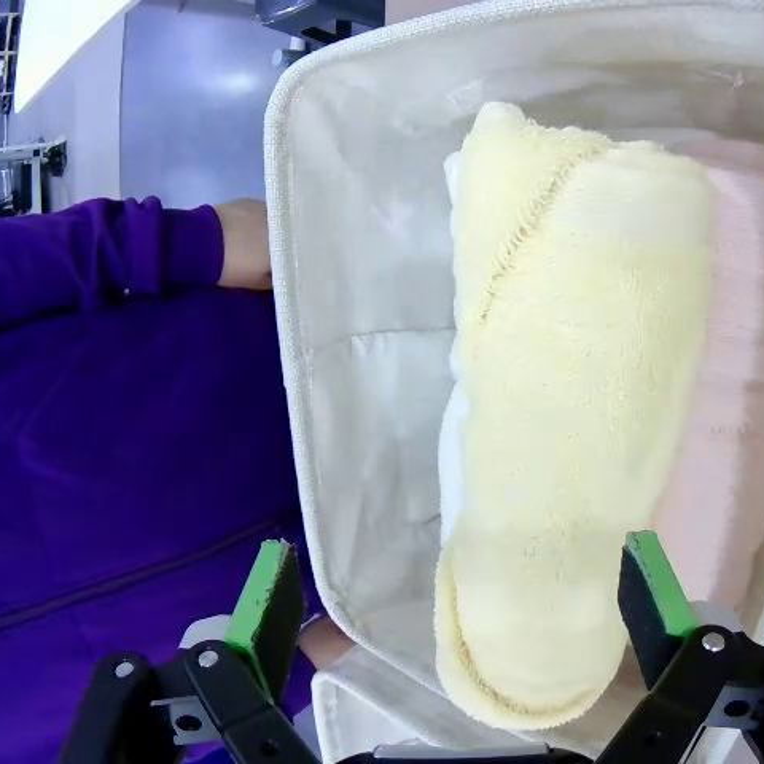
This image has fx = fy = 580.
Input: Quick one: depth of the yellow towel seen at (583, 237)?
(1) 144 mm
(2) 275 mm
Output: 1
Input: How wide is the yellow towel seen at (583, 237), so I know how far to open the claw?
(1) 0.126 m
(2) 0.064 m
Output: 2
